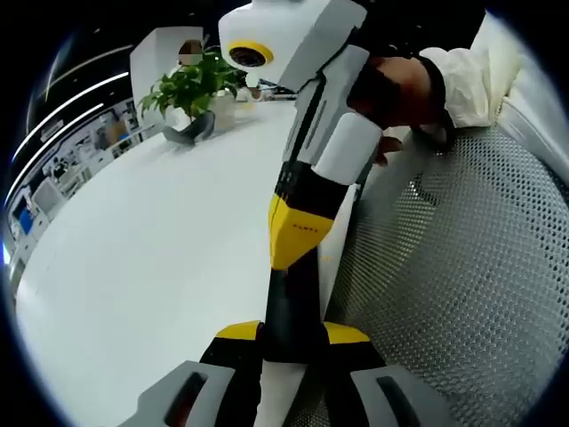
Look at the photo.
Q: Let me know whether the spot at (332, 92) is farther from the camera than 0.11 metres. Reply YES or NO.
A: NO
